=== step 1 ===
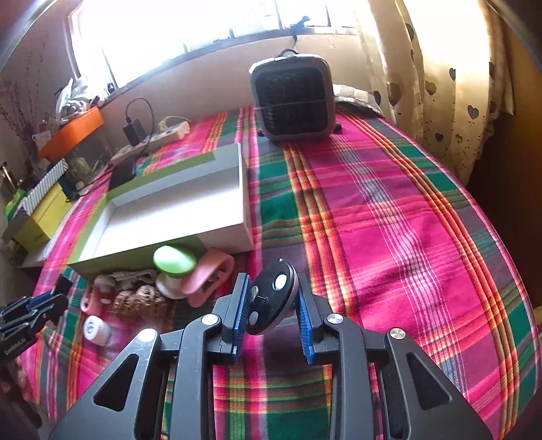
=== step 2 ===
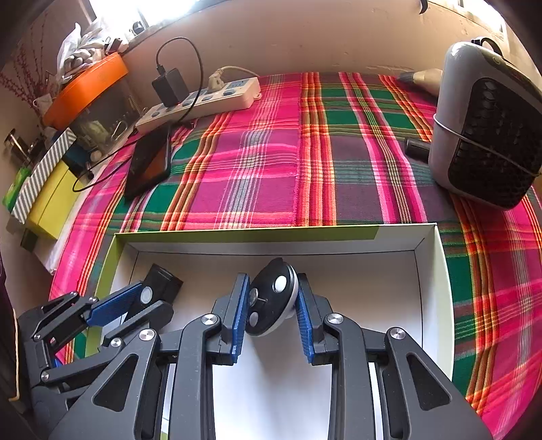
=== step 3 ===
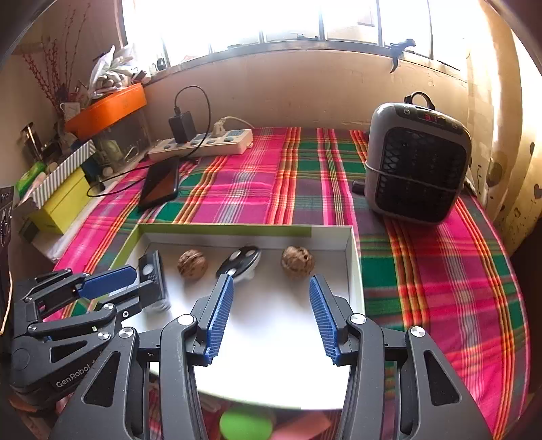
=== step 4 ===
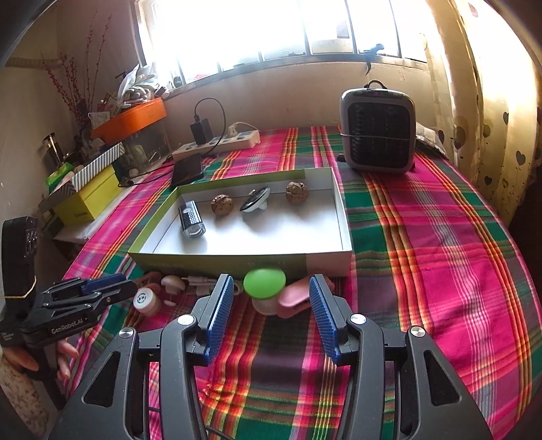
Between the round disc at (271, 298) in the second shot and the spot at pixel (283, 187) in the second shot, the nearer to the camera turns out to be the round disc at (271, 298) in the second shot.
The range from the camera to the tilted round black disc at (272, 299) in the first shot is four inches.
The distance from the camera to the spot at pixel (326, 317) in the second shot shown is three inches.
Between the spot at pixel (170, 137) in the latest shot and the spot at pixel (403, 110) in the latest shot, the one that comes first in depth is the spot at pixel (403, 110) in the latest shot.
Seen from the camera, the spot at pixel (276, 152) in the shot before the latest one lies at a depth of fifteen inches.
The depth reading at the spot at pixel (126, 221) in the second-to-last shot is eleven inches.
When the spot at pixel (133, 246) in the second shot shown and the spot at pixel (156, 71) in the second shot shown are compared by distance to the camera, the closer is the spot at pixel (133, 246) in the second shot shown.
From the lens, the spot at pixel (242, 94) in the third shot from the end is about ten inches away.
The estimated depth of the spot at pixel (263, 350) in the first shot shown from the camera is five inches.
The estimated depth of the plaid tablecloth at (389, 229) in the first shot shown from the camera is six inches.
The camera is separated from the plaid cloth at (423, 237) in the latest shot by seven inches.
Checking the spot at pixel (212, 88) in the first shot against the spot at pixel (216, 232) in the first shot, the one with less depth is the spot at pixel (216, 232) in the first shot.
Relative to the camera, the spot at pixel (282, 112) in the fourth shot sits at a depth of twenty-two inches.
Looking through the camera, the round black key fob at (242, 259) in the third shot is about seven inches away.
